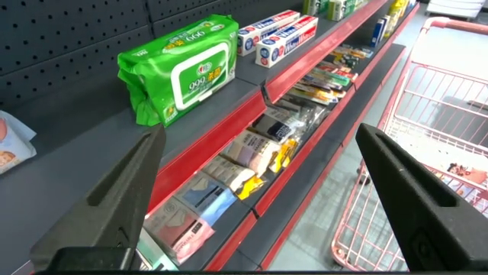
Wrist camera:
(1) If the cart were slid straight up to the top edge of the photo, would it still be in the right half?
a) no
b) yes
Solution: b
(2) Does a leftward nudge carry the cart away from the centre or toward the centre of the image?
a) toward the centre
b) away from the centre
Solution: a
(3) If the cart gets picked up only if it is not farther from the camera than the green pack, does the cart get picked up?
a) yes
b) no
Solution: b
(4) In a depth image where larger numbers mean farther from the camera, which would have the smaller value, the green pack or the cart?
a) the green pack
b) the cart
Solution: a
